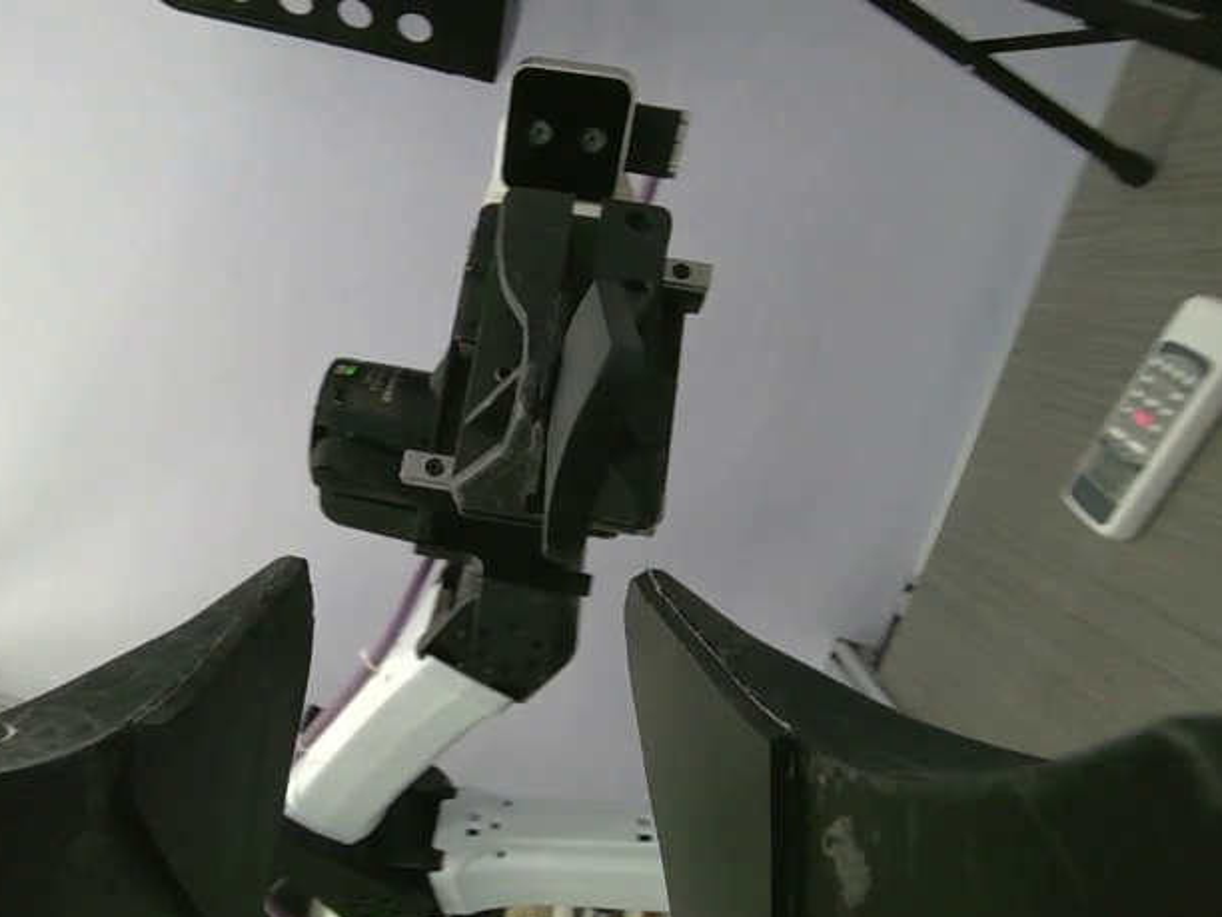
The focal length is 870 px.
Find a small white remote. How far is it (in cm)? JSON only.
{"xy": [1207, 350], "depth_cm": 44.3}
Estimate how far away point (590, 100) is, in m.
0.28
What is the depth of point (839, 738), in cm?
7.4
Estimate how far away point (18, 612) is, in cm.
79.2
